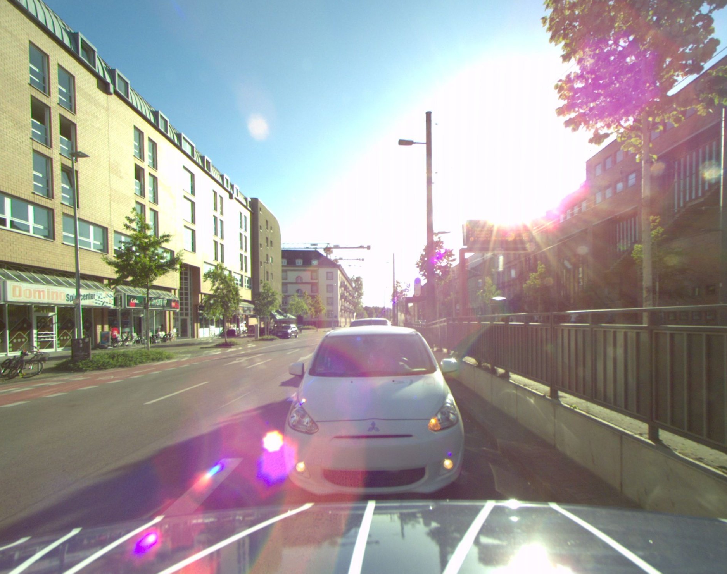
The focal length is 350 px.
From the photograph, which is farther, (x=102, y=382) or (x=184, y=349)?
(x=184, y=349)

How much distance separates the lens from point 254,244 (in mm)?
52890

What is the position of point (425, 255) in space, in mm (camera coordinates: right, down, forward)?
(3124, -1472, 17616)

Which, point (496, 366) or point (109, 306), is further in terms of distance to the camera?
point (109, 306)

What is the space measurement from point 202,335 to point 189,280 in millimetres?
6004

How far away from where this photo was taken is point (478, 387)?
606 cm

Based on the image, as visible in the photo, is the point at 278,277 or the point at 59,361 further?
the point at 278,277

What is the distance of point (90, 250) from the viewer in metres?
22.7

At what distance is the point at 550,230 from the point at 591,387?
58.1m

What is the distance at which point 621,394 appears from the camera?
2.74 meters

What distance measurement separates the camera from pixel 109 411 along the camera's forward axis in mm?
7239

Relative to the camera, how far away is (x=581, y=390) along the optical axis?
128 inches

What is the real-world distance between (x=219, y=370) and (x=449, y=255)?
12196 mm

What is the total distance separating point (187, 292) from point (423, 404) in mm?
38054

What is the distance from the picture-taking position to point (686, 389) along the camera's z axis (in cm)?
214

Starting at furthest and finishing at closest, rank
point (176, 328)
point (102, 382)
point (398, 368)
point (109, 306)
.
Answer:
point (176, 328), point (109, 306), point (102, 382), point (398, 368)

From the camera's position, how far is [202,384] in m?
10.1

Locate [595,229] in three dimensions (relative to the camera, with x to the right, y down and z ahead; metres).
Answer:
(28.45, -6.83, 43.39)

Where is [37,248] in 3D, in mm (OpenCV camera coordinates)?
(-16853, -1888, 19076)

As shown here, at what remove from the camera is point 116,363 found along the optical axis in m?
15.1

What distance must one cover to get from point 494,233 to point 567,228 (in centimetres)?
4868

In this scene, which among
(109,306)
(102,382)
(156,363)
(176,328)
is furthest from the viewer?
(176,328)

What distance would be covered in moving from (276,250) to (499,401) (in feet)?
196
